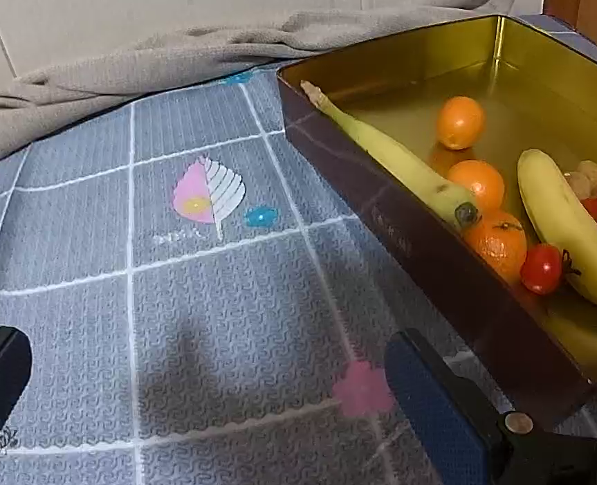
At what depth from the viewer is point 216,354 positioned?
0.663 ft

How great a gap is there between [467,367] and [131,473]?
0.16 m

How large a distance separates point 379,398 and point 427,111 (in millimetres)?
244

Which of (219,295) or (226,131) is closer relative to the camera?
(219,295)

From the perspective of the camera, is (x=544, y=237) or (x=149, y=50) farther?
(x=149, y=50)

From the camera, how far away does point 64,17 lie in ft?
1.06

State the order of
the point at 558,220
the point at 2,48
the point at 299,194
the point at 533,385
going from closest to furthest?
the point at 533,385
the point at 558,220
the point at 299,194
the point at 2,48

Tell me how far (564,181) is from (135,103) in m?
0.37

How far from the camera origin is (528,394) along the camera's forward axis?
162 mm

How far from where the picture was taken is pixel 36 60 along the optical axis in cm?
34.0

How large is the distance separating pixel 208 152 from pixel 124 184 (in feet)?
0.22

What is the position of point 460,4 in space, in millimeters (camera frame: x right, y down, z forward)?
(222, -288, 453)

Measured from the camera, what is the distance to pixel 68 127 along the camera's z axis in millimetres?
351

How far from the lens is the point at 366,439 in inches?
6.82

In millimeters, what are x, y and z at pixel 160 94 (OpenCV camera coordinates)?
(-131, -143, 377)

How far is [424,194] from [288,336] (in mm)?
96

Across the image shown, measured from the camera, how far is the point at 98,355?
19.9 centimetres

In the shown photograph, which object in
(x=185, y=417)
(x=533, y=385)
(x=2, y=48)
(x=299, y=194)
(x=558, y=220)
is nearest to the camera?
(x=533, y=385)

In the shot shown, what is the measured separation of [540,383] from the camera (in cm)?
15.2

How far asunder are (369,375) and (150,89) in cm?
31.7

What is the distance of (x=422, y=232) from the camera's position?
19.6 centimetres

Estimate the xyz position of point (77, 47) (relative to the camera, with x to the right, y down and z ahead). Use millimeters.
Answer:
(-215, -195, 349)

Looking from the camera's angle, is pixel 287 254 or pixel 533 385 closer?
pixel 533 385
